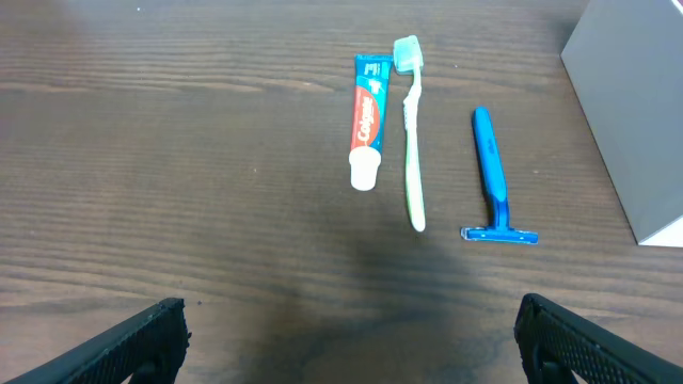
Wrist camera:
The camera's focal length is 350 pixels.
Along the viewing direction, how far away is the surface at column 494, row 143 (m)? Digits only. 0.241
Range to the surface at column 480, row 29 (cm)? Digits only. 34.0
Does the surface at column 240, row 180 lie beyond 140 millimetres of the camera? Yes.
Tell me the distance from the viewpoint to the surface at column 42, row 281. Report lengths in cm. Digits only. 21.2
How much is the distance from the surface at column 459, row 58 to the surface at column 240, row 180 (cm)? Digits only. 22.3
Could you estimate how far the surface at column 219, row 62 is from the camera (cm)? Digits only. 32.6
